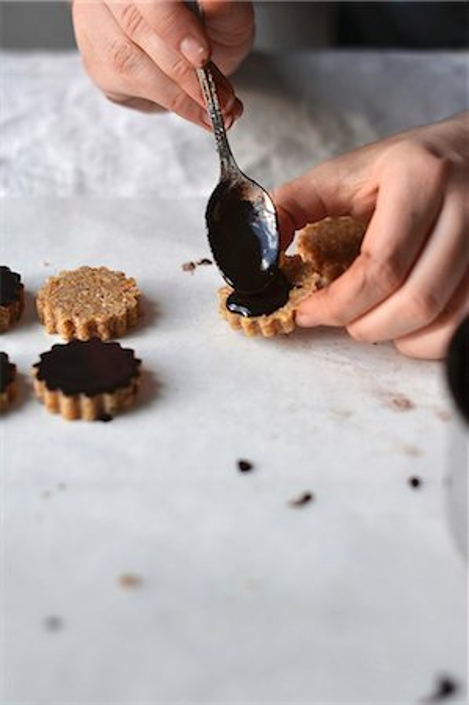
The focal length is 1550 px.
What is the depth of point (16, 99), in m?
0.906
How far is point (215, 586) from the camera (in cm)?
57.2
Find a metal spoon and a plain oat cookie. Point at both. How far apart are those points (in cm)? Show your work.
Metal spoon: pixel (239, 212), depth ≈ 70.1 cm
Plain oat cookie: pixel (88, 303), depth ≈ 70.1 cm
Offset in the image plane ≈ 7.9 cm
Depth offset = 70.1 - 70.1 = 0.0 cm
Distance = sqrt(offset in the image plane^2 + depth offset^2) = sqrt(7.9^2 + 0.0^2) = 7.9 cm
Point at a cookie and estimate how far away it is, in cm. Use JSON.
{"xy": [87, 379], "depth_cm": 64.6}
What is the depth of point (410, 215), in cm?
64.0
